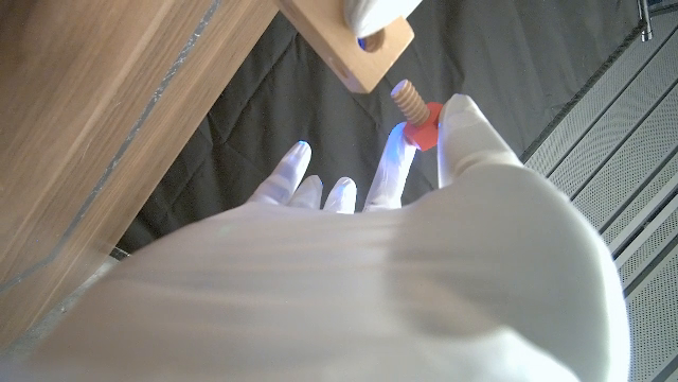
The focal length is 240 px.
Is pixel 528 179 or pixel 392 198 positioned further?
pixel 392 198

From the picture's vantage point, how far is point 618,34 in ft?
2.501

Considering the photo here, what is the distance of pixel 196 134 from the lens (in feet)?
1.786

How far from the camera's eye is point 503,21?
2.127ft

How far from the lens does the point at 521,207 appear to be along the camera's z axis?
6.0 cm

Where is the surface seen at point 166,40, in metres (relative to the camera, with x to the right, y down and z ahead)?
(-0.185, -0.152, 0.245)

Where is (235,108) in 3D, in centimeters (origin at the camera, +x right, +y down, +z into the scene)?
(-25.2, -19.4, 54.8)

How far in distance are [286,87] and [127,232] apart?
50.4 cm

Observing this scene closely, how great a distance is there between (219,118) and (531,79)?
901mm

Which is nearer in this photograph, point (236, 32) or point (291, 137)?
point (236, 32)

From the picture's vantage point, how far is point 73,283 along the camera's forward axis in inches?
18.54

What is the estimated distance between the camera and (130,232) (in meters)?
0.575

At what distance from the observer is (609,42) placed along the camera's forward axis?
2.504 ft

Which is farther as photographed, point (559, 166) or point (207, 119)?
point (559, 166)

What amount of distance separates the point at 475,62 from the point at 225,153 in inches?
27.97

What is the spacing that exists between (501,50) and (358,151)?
1.610ft

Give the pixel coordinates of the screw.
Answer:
(413,115)

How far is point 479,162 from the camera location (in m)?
0.078
